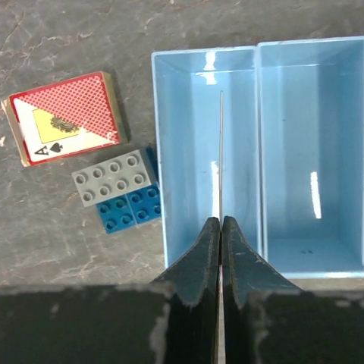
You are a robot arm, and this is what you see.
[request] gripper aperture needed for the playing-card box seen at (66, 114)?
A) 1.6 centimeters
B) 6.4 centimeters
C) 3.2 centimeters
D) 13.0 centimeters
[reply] B
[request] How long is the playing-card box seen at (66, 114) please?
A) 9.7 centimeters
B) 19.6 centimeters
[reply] A
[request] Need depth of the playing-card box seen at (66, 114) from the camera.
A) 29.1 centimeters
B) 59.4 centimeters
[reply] A
